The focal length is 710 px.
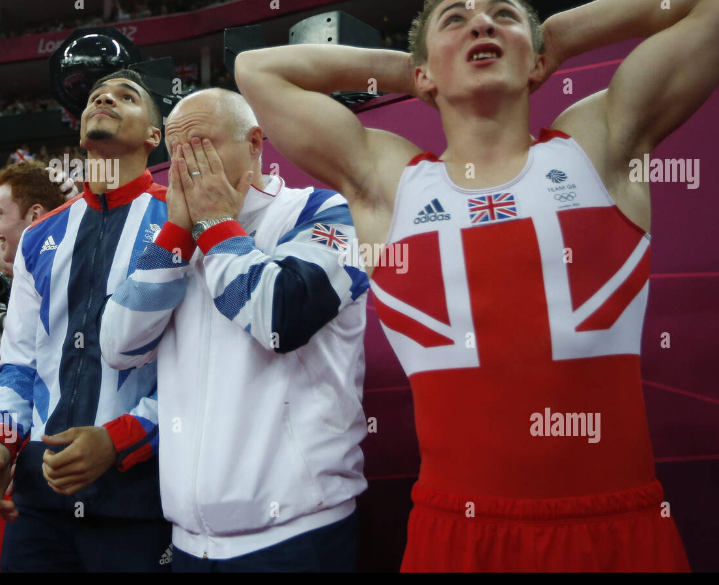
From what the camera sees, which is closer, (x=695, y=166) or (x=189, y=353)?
(x=189, y=353)

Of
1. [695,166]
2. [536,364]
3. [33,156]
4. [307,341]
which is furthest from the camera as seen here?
[33,156]

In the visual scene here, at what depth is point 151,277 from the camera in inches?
58.6

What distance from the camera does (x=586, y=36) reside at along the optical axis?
53.4 inches

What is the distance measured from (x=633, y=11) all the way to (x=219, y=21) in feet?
49.9

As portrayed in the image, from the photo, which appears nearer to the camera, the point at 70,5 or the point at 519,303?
the point at 519,303

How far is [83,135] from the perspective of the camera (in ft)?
6.49

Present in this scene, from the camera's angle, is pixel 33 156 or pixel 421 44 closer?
pixel 421 44

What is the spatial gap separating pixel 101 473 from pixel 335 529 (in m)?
0.55

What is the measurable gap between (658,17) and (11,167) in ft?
7.61

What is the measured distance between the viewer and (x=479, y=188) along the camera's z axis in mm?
1309

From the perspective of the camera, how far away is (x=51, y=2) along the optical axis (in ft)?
55.9

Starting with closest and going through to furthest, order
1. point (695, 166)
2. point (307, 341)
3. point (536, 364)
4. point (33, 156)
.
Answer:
point (536, 364)
point (307, 341)
point (695, 166)
point (33, 156)

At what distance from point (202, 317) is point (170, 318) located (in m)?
0.09

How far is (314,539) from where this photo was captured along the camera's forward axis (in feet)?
4.62

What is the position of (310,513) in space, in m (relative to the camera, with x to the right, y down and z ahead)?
(-0.10, 0.44, 1.42)

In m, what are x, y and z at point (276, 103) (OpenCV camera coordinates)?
(-0.16, -0.37, 1.40)

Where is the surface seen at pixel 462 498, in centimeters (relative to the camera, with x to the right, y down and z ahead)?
(18, 36, 125)

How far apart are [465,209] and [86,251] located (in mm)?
1050

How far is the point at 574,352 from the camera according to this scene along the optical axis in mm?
1218

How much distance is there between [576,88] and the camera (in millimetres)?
2038

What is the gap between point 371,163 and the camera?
1.41 metres

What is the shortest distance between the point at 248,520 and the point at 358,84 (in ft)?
2.97
